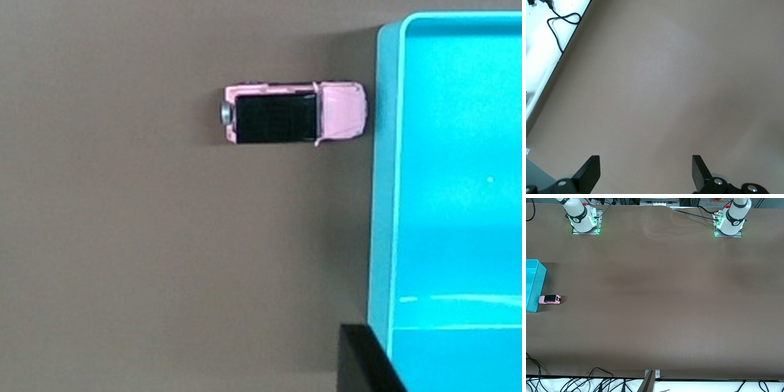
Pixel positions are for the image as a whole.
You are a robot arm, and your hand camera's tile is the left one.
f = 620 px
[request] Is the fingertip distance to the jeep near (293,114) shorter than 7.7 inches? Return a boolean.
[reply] False
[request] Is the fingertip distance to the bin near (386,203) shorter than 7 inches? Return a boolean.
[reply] False
